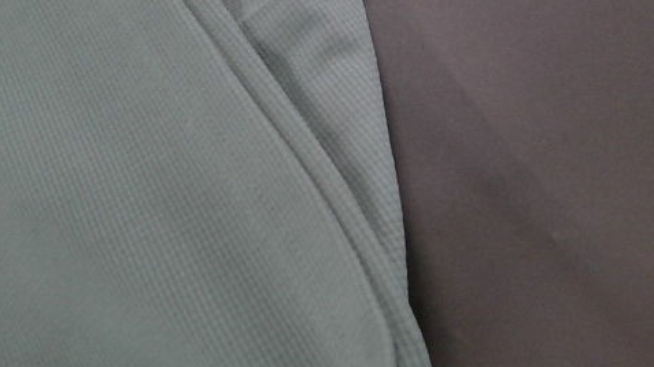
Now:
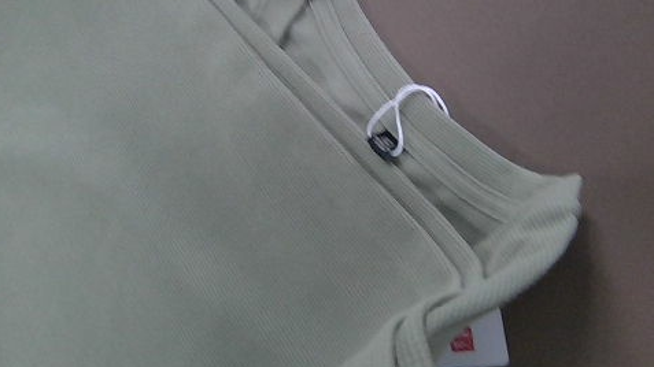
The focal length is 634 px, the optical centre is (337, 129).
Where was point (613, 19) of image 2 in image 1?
out of view
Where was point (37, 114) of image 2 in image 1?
out of view
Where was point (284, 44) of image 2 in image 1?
out of view
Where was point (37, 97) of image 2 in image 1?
out of view
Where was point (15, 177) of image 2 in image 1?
out of view
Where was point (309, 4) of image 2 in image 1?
out of view
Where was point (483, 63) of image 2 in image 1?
out of view
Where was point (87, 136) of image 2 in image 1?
out of view
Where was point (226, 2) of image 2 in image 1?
out of view
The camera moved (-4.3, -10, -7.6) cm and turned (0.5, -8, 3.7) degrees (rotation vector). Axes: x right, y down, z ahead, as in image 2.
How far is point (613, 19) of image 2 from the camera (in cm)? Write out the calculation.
In image 1: out of view, so can't triangulate
Depth ~ 29.4 cm
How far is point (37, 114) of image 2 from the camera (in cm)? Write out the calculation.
In image 1: out of view, so can't triangulate
Depth ~ 38.6 cm
